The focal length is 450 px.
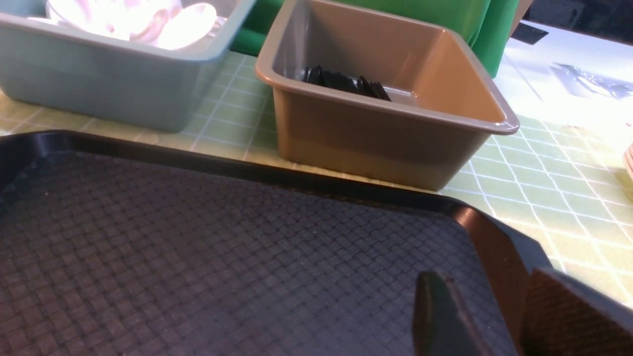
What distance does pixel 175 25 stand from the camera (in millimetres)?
479

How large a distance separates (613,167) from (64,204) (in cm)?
59.5

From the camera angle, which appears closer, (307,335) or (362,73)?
(307,335)

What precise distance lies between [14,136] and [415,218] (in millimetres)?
332

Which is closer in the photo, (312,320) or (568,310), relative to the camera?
(568,310)

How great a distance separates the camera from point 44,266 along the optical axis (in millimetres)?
282

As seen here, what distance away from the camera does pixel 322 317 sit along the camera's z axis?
29.0cm

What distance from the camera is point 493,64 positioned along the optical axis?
632 mm

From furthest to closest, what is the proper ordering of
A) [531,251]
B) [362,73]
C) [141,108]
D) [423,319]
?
[362,73], [141,108], [531,251], [423,319]

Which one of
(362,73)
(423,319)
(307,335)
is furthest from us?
(362,73)

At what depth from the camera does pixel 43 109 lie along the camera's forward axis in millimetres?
424

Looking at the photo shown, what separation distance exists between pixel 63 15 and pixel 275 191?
0.886 ft

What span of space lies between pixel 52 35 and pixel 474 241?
379 mm

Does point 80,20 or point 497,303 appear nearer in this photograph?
point 497,303

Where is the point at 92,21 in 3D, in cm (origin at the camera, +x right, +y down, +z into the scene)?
(-23.0, -16.4, 44.6)

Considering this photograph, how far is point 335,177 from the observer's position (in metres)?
0.40

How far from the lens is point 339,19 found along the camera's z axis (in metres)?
0.58

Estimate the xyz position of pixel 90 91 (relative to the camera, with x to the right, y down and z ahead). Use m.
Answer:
(-0.209, -0.084, 0.402)

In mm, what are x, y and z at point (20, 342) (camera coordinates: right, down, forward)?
(-163, 84, 240)

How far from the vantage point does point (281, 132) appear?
40.9 cm

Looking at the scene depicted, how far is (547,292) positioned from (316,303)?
21.3 centimetres

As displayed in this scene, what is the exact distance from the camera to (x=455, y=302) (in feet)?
0.30

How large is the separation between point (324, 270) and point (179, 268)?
10.0 cm
